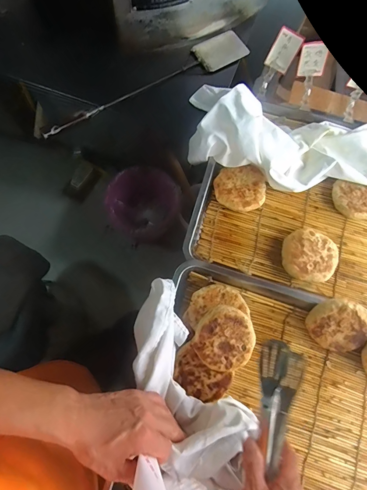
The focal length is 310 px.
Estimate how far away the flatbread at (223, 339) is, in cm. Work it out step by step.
Endpoints: (223, 305), (223, 372)
Physical size: about 10.4 cm
Size in the image = 372 - 305 = 67 px
Depth = focal length * physical size / size in the image = 310 * 10.4 / 67 = 48.1 cm
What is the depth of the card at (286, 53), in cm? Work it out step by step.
Endpoints: (294, 31), (274, 70)
Physical size: about 8.4 cm
Size in the image = sqrt((294 - 274)^2 + (70 - 31)^2) = 44 px
Depth = focal length * physical size / size in the image = 310 * 8.4 / 44 = 59.2 cm
